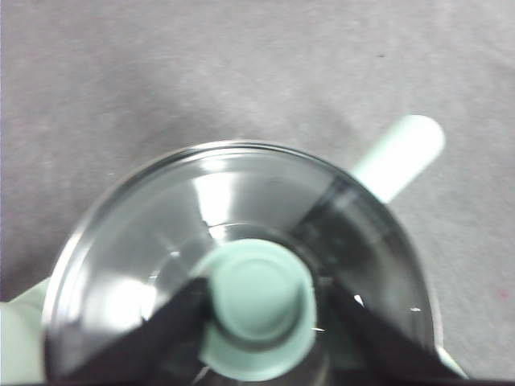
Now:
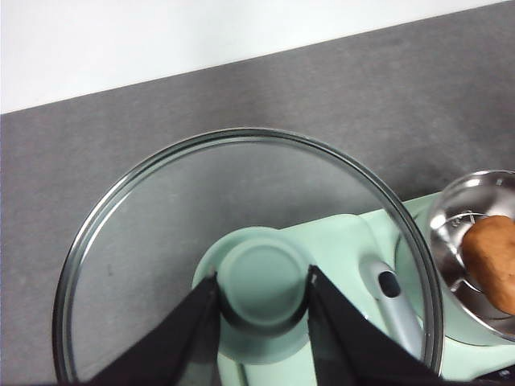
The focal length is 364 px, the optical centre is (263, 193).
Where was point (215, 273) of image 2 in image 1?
on the gripper
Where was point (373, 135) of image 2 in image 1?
[94, 124]
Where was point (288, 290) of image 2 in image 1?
moved
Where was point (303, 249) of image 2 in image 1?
moved
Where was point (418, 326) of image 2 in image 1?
out of view
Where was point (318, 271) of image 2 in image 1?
on the gripper
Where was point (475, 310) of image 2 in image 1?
out of view
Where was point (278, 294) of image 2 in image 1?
moved
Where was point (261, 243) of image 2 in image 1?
moved
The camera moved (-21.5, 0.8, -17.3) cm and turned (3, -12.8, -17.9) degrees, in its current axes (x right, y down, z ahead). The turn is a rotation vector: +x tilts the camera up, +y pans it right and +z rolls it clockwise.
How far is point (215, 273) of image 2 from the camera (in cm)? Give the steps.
In image 1: it moves with the camera, so can't triangulate
Depth ≈ 11.7 cm
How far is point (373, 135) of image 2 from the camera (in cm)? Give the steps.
In image 1: (94, 124)
Lens distortion: small
Without the rotation = (94, 124) rotated by (-3, 12.8, 17.9) degrees = (209, 114)
Disparity in x = 209 − 373 = -164 px
Pixels from centre = 209 − 263 = -54 px
Depth = (focal length × move right − pixels from centre × move ahead) ÷ disparity = (364 × (-21.5) − (-54) × (-17.3)) ÷ (-164) = (-7826 − 934.2) ÷ (-164) = -8760.2 ÷ (-164) = 53.4 cm
